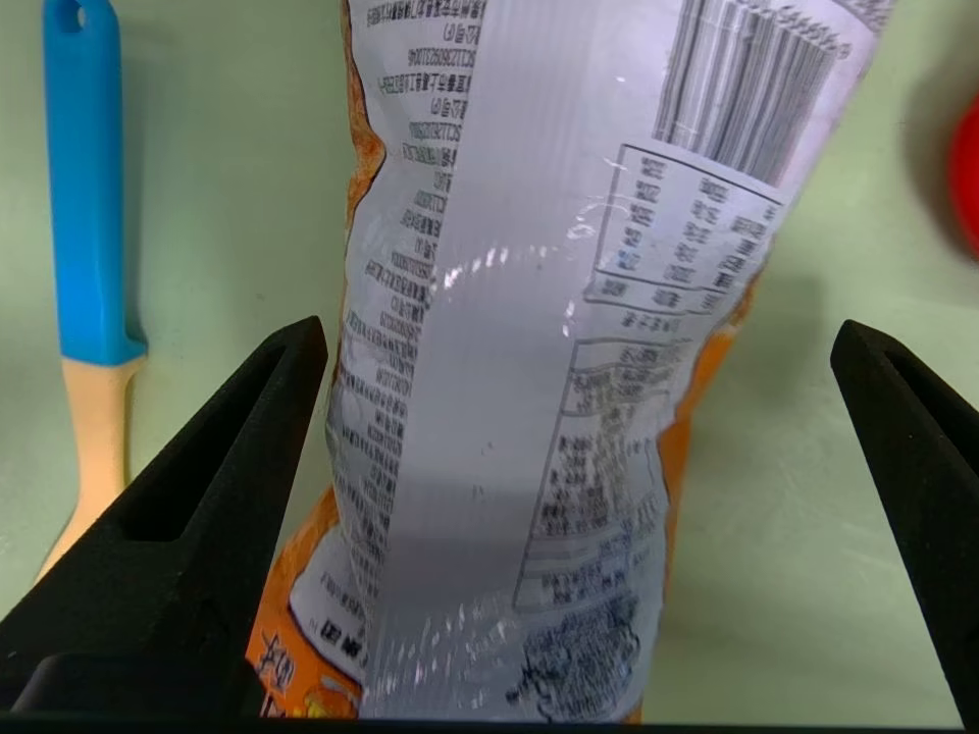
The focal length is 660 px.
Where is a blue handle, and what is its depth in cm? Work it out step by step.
Position in the image: (81, 44)
Edge pixels: (50, 185), (122, 179)
Apparent size = √((122 - 50)² + (185 - 179)²) = 72 px
Actual size ≈ 1.4 cm
Depth = focal length × actual size / apparent size = 660 × 1.4 / 72 = 12.8 cm
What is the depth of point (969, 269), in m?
0.132
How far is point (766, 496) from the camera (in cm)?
14.8
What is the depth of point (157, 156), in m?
0.150
